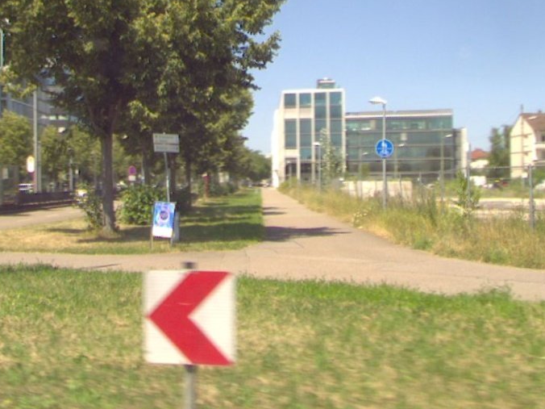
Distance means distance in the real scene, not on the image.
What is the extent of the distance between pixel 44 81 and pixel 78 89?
10.7ft

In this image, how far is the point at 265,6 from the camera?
23582 mm

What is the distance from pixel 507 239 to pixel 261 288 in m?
6.72

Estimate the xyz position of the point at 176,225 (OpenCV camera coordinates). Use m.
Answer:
(-2.60, 0.54, 21.15)

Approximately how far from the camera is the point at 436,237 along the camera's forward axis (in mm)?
21379

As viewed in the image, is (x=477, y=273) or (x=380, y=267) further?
(x=380, y=267)

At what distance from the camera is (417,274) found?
1481 cm

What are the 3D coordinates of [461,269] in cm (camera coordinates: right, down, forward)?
(347, 115, 1545)

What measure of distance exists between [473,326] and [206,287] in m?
4.57

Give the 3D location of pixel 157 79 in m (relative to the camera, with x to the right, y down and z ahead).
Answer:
(-3.27, -3.41, 22.07)

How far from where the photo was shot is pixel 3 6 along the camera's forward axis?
20424 millimetres

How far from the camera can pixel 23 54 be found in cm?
2148

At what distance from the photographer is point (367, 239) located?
24453 millimetres

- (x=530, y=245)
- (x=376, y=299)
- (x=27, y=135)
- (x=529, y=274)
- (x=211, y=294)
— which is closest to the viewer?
(x=376, y=299)

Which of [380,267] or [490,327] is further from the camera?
[380,267]

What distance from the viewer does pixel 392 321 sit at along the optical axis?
9.46 meters

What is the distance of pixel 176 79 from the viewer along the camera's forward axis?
22.6 metres

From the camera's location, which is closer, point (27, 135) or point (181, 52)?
point (181, 52)

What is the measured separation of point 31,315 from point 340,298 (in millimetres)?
4307

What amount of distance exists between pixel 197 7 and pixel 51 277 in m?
13.0

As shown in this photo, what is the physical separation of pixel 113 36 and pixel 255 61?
4.38 meters

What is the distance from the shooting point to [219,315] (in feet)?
31.4

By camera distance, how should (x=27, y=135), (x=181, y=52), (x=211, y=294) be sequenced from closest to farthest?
1. (x=211, y=294)
2. (x=181, y=52)
3. (x=27, y=135)
